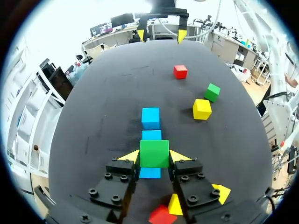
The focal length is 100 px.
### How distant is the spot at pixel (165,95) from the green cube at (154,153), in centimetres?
16.5

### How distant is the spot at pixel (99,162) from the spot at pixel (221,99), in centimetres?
32.2

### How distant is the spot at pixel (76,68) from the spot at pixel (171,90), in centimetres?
205.7

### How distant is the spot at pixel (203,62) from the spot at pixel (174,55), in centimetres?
12.5

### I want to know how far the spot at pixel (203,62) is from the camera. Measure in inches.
12.7

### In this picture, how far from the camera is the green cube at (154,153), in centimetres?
9.6

